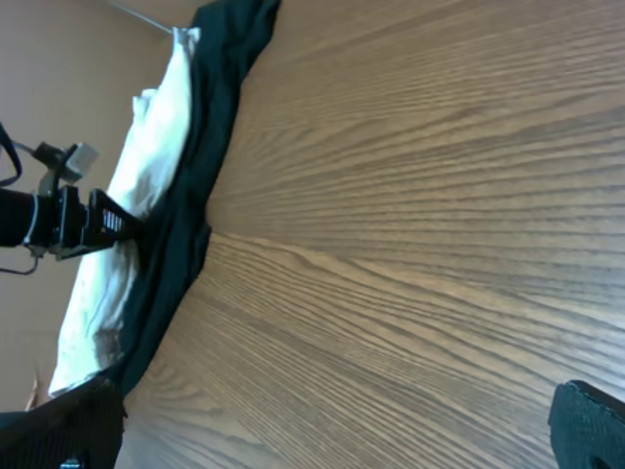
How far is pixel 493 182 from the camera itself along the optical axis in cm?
28.2

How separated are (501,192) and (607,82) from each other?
82mm

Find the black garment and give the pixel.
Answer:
(192, 195)

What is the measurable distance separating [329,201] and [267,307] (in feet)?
0.373

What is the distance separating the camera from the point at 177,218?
0.576 metres

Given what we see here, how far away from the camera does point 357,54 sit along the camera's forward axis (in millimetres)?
432

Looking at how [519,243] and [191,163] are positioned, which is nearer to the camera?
[519,243]

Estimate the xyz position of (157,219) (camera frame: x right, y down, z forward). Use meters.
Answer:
(-0.203, -0.020, 0.611)

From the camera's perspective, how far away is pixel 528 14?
0.298 meters

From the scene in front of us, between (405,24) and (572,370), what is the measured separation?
0.307 meters

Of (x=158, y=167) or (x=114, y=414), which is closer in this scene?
(x=114, y=414)

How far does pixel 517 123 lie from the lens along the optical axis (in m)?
0.282

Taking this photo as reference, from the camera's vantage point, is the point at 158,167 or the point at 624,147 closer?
the point at 624,147

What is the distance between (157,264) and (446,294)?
16.14 inches

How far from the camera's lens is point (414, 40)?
37.8cm

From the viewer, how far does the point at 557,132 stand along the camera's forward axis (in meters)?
0.259

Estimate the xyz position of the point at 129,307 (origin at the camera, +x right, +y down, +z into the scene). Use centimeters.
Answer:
(-23.8, 9.5, 60.8)

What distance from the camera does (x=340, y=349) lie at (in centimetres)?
34.1
